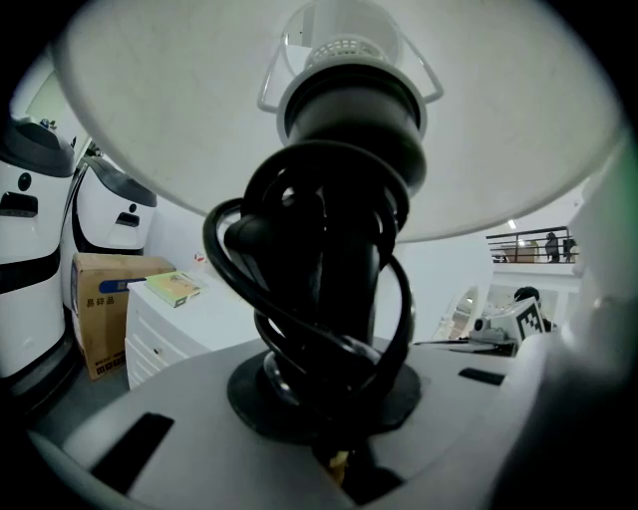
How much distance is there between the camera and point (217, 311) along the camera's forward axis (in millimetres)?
512

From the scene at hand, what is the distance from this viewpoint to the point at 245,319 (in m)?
0.575

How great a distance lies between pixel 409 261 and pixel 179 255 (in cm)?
151.7

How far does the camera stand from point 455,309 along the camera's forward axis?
1.113m

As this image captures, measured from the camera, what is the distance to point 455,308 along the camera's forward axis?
1116mm

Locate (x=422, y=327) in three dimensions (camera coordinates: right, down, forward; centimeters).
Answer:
(90.9, 64.0, 109.7)

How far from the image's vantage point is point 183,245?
666 mm

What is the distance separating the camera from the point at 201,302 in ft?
1.633

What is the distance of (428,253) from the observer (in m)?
1.095

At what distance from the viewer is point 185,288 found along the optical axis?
1.535ft

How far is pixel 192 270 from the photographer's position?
0.623 m

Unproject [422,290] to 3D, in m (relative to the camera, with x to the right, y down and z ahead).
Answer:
(0.855, 0.296, 1.086)

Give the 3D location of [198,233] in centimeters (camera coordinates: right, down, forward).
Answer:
(-64.2, -11.4, 67.9)

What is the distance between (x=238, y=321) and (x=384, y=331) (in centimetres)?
98.5
